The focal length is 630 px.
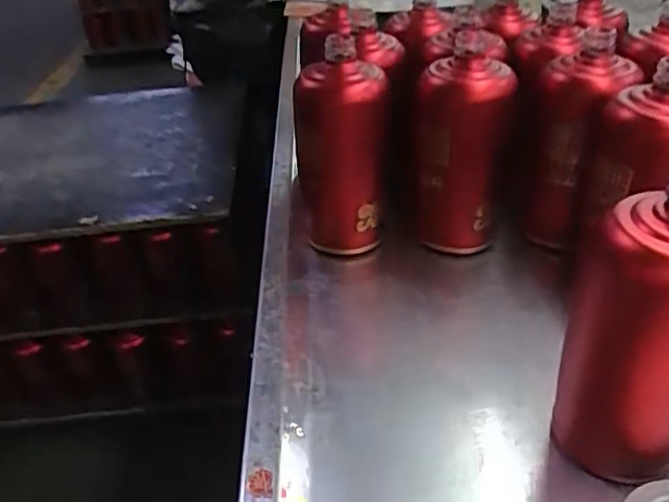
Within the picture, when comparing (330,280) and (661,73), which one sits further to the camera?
(330,280)

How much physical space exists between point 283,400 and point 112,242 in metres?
0.76

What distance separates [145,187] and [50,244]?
185 mm

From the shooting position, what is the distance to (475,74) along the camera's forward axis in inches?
20.85

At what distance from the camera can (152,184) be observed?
1.11m

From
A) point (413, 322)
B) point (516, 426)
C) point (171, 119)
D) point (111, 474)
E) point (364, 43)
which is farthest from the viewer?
point (171, 119)

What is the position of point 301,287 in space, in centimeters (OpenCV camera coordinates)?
(-2.9, 3.2, 54.9)

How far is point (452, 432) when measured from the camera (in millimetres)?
416

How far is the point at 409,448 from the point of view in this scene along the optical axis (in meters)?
0.41

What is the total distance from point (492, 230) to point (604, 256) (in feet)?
0.81

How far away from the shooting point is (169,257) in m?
1.11

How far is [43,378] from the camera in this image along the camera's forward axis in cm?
122.3

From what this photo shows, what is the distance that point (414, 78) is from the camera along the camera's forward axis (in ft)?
1.90

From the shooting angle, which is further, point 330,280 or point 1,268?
point 1,268

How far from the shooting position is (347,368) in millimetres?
471

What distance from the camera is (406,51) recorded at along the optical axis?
62.9 centimetres

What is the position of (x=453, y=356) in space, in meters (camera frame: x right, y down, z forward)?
(0.090, 0.080, 0.476)

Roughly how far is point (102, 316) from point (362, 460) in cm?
88.6

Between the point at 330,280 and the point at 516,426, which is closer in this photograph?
the point at 516,426

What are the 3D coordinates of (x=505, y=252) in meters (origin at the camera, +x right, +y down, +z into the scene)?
(0.164, 0.001, 0.602)

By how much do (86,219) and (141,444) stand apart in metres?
0.42

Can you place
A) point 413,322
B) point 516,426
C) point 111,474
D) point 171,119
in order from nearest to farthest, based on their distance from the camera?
point 516,426 → point 413,322 → point 111,474 → point 171,119

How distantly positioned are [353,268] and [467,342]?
138 millimetres
